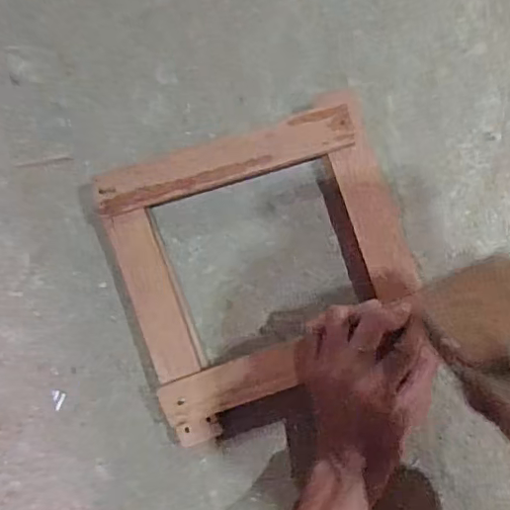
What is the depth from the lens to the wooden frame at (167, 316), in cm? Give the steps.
Opposite edges: (131, 314), (399, 219)
Physical size across the view ≈ 22.8 cm
Size in the image = √((399 − 131)² + (314 − 219)²) = 284 px
Focal length ≈ 560 px
Depth = focal length × physical size ÷ size in the image = 560 × 22.8 ÷ 284 = 45.0 cm
